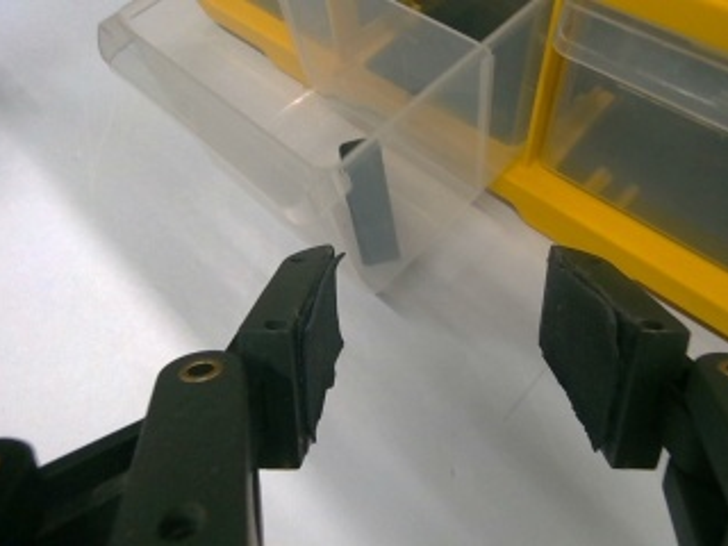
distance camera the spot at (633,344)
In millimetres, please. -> 72
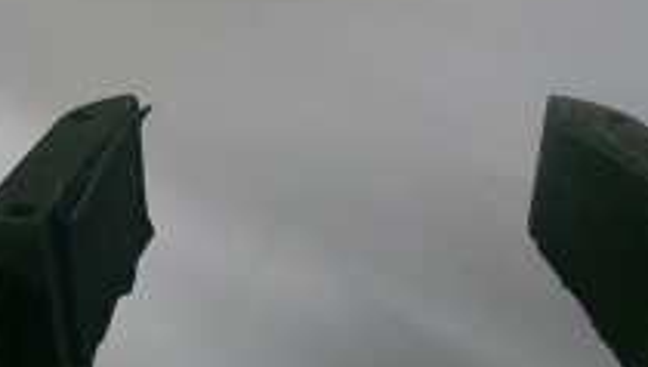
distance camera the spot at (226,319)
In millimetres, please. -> 138
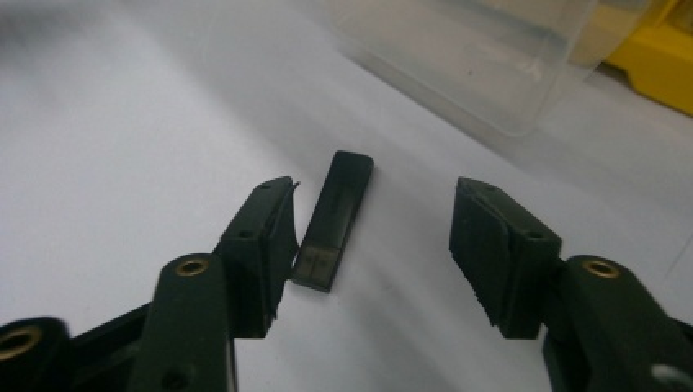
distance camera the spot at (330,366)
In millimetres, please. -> 122
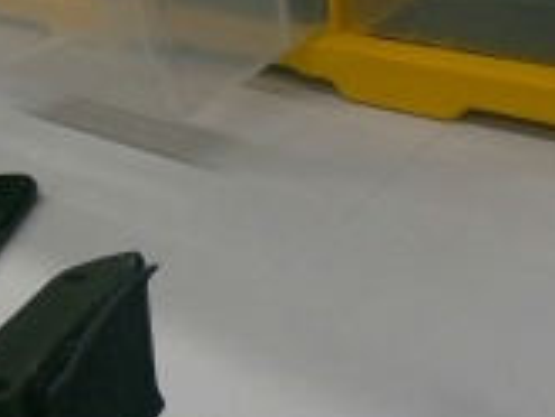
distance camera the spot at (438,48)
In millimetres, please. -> 299
